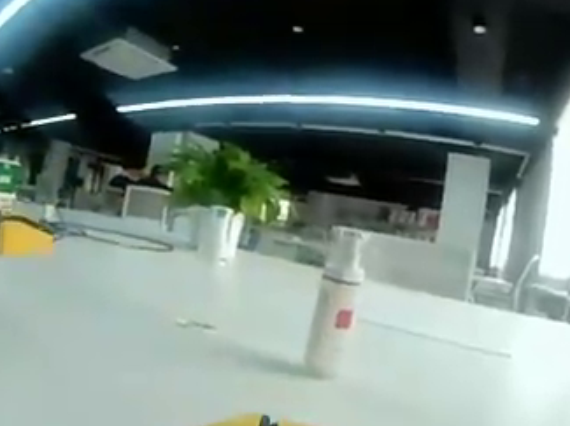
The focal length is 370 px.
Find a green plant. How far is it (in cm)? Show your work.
Location: (225, 176)
Edge pixels: (222, 204), (235, 146)
Apparent size = sqrt((235 - 222)^2 + (204 - 146)^2) = 59 px
Actual size: about 16.0 cm
Depth = focal length * actual size / apparent size = 370 * 16.0 / 59 = 100.3 cm
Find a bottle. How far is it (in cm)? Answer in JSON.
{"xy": [335, 312], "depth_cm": 28.6}
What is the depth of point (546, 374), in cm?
35.5
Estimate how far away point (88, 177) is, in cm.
454.0
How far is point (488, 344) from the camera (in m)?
0.489
